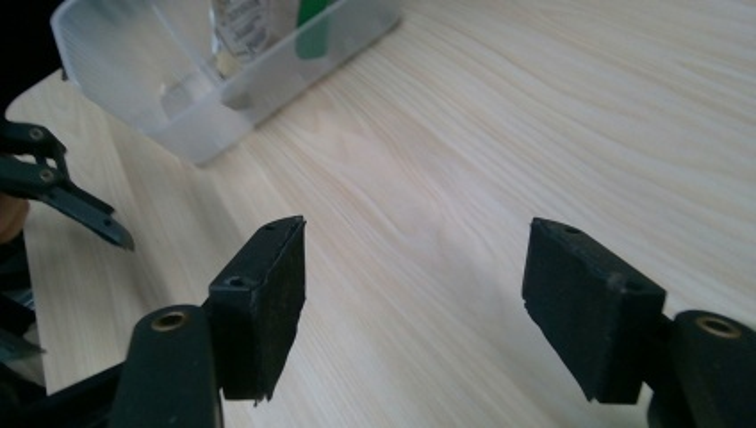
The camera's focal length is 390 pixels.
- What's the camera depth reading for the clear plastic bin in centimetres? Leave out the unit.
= 34.5
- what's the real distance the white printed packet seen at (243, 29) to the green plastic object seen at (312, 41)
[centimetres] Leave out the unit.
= 4.7
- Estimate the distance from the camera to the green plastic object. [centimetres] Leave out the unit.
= 27.7
